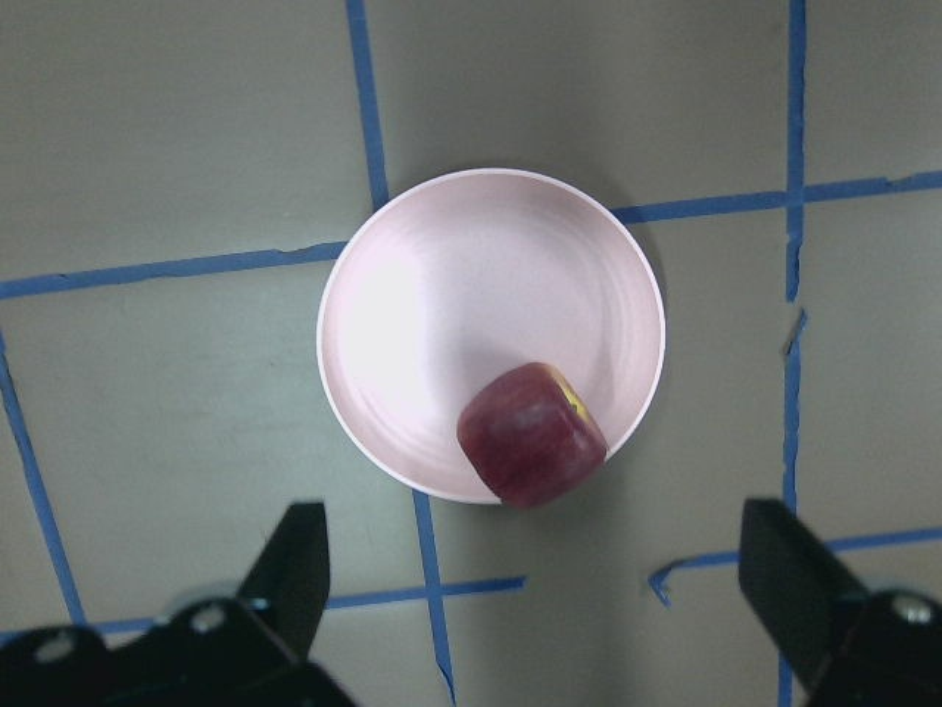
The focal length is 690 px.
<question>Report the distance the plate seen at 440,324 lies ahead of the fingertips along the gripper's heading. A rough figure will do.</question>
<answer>About 26 cm, forward only.</answer>
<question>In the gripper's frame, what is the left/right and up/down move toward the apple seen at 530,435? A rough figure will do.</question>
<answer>Shift 1 cm right and 4 cm down.</answer>
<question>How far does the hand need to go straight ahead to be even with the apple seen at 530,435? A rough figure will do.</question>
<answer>Around 19 cm to go.</answer>
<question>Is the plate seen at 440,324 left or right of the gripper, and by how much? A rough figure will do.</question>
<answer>Something like 4 cm left.</answer>
